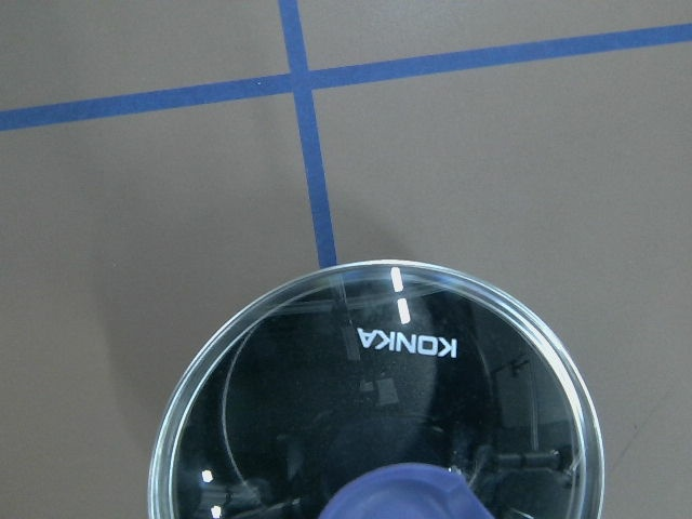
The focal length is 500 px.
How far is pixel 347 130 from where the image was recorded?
27.1 cm

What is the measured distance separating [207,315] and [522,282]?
0.578 ft

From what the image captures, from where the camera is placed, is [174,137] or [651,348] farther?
[651,348]

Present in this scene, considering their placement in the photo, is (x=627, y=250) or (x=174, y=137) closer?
(x=174, y=137)

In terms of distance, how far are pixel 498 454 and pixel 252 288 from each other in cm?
14.8

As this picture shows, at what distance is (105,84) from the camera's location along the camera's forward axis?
10.21 inches

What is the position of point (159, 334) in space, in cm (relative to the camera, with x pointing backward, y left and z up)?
(-26.9, 10.0, -3.9)

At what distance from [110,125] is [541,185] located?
0.769 ft

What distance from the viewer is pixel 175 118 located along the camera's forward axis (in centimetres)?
26.3

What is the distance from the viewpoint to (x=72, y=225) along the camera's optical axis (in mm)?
262

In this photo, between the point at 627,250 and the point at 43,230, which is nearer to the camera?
the point at 43,230

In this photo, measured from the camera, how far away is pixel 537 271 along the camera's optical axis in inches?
11.19

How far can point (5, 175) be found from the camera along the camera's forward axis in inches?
10.15

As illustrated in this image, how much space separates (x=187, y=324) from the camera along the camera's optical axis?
270 millimetres

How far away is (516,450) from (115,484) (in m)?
0.210

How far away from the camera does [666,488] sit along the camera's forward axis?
0.298 m

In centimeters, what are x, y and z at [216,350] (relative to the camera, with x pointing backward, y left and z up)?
(-22.3, 5.7, -4.0)

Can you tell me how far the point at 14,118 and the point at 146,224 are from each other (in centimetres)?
8.5

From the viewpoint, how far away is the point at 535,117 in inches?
10.98

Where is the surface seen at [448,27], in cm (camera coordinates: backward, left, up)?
(-27.2, -5.5, 12.7)

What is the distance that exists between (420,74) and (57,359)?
24.7 centimetres
